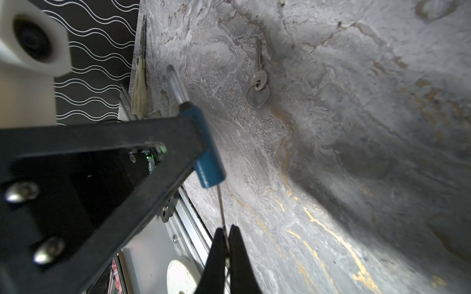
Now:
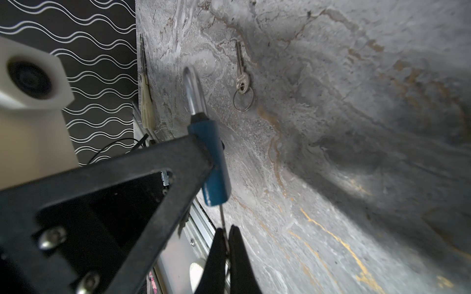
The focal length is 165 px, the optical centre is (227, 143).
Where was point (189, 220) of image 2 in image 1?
[174, 215]
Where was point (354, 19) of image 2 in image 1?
[383, 35]
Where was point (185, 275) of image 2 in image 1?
[160, 273]
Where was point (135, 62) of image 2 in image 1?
[131, 44]
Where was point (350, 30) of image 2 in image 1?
[377, 45]
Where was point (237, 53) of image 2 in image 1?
[256, 50]
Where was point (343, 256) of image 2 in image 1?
[343, 256]
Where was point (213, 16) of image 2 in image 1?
[234, 10]
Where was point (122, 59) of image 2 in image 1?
[117, 38]
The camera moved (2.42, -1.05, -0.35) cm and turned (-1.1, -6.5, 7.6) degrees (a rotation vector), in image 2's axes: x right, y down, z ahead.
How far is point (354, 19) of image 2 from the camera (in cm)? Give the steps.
Same point in image 1: (383, 35)
Lens distortion: small, but non-square pixels can throw off triangulation
Depth by eye ≈ 8.6 cm
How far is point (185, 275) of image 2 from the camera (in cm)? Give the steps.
Same point in image 1: (160, 273)
Lens distortion: small, but non-square pixels can throw off triangulation
Depth by eye ≈ 34.6 cm
